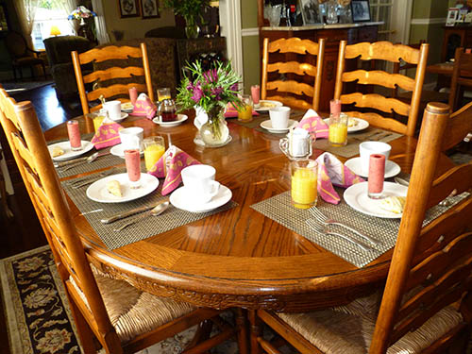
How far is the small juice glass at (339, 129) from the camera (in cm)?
134.5
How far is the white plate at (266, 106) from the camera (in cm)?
185.2
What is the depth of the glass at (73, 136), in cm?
143.3
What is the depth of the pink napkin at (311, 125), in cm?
151.2
